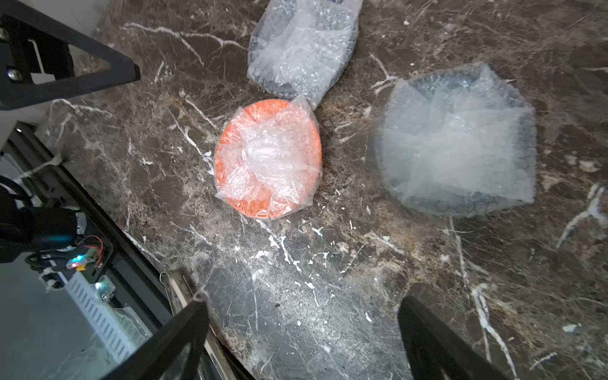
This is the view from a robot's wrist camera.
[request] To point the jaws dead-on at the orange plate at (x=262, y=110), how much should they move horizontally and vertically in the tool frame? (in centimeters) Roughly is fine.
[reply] left by 6 centimeters, up by 5 centimeters
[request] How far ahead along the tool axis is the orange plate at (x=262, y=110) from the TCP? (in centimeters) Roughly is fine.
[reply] about 24 centimeters
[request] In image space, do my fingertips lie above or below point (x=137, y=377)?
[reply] above
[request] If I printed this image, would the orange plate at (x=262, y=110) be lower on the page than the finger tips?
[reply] no
